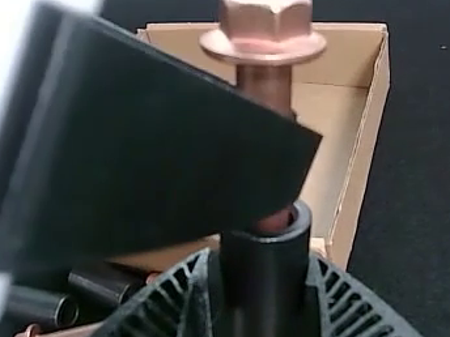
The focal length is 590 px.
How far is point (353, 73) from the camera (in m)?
0.36
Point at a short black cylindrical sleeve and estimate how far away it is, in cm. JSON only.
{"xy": [266, 303], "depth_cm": 12.6}
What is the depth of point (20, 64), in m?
0.06
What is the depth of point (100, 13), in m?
0.51
